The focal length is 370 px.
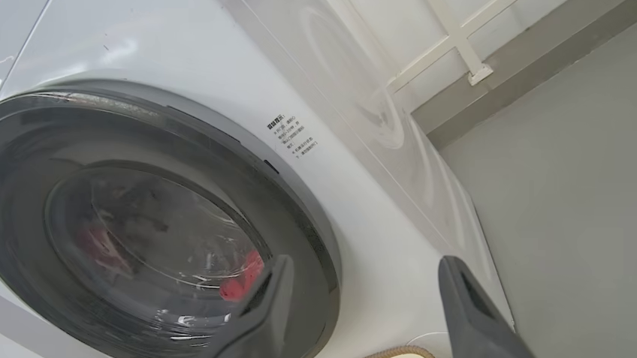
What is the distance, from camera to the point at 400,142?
60.4cm

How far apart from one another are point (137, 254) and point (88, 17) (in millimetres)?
375

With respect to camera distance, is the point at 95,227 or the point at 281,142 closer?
the point at 281,142

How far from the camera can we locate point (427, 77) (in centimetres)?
139.2

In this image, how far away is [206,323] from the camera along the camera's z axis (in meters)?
0.610

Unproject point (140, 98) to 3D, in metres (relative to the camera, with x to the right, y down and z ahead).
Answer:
(-0.169, -0.074, 0.379)

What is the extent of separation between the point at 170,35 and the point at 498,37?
1.278 metres

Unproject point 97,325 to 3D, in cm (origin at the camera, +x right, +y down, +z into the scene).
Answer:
(-35.8, 23.6, 59.1)

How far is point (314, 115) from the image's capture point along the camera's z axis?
1.280ft

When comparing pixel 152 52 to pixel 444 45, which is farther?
pixel 444 45

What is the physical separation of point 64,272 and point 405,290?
499mm

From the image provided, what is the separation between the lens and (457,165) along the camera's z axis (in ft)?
3.691

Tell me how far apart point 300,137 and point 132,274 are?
424mm

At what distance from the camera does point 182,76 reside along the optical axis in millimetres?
392

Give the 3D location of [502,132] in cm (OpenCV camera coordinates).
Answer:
(54.7, -14.0, 107.4)

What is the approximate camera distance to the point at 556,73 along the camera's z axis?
108.8cm

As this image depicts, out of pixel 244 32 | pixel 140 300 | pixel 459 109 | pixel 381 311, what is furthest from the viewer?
pixel 459 109

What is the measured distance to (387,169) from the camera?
466 millimetres

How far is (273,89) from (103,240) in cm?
40.0

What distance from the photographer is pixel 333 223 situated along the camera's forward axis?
44.8cm

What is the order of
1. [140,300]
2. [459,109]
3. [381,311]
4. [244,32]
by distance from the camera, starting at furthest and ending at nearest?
[459,109] → [140,300] → [381,311] → [244,32]

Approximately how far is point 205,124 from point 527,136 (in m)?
0.896
